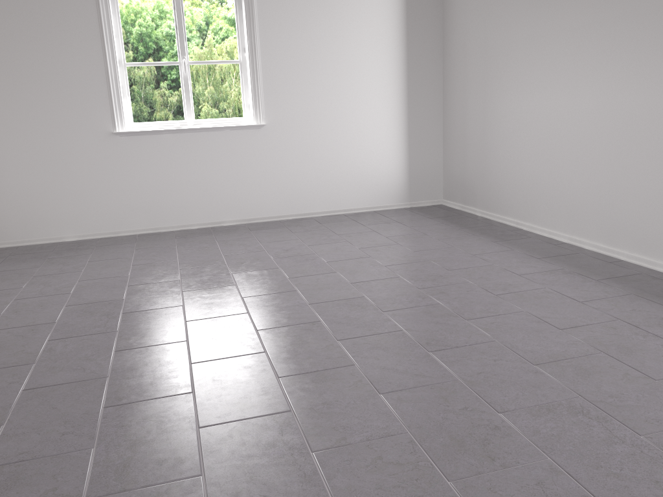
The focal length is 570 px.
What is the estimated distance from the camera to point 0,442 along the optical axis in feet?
5.83

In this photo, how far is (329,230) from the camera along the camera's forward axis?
184 inches

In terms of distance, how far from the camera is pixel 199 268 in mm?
3697

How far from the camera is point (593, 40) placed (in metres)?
3.47

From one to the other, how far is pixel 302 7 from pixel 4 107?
8.21ft

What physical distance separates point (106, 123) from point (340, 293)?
9.03 ft

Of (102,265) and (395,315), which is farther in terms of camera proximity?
(102,265)

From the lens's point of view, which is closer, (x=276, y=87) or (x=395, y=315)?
(x=395, y=315)

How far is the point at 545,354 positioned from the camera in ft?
7.21

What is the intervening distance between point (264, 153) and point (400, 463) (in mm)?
3832

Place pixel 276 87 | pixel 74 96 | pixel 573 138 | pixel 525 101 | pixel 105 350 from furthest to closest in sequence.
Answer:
pixel 276 87 > pixel 74 96 > pixel 525 101 > pixel 573 138 > pixel 105 350

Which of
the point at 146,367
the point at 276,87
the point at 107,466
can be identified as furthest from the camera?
the point at 276,87

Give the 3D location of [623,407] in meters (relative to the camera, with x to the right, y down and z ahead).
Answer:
(0.92, 0.50, 1.80)

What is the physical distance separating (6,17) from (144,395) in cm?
365

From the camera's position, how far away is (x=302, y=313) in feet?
9.11

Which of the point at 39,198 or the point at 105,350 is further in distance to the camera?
the point at 39,198

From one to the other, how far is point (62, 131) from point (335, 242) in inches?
93.2

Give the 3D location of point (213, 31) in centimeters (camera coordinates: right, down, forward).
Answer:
(-101, -186, 491)

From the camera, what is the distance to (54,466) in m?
1.64

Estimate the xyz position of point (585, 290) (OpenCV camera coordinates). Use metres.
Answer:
(1.28, 0.21, 2.90)

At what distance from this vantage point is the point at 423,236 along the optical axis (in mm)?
4281

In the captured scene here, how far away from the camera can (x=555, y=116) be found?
153 inches

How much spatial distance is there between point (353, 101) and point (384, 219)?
3.67ft
